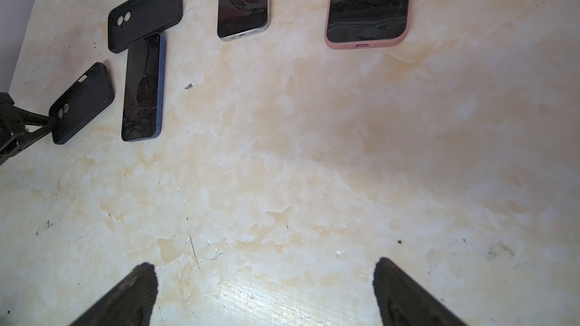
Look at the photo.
Question: Would the blue-edged phone have to move rightward in the picture to reach its centre?
Answer: yes

Question: Which way should the camera pan to bring the black phone case at <156, 13> to the centre of the view, right or left?
Answer: left

Question: Which side of the gripper, from the camera's view, would a correct description put the blue-edged phone on, right or left?
Answer: left

